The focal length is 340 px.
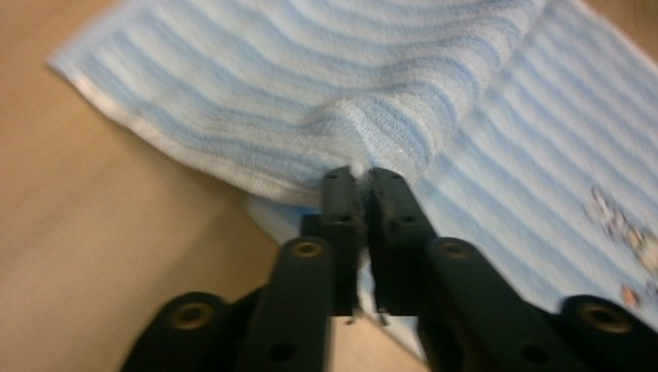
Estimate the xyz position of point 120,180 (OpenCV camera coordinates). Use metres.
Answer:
(-0.093, -0.002, 0.150)

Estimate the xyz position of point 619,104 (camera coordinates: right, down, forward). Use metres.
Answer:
(0.193, -0.053, 0.220)

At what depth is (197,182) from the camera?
0.157 m

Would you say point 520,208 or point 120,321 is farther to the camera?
point 520,208

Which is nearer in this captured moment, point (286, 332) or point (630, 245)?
point (286, 332)

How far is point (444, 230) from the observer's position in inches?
6.85

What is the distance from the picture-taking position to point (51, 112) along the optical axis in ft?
0.497

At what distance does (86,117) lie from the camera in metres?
0.154

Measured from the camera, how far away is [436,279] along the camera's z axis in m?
0.066

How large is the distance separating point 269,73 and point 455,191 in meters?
0.118

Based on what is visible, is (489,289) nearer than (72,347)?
Yes

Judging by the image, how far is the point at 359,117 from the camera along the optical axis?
13.6cm

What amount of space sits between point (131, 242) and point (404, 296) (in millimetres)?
121

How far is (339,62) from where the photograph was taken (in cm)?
18.8

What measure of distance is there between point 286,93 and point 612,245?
201mm

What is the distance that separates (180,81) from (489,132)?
0.563ft

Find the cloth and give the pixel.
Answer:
(326, 109)

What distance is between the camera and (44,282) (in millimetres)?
134
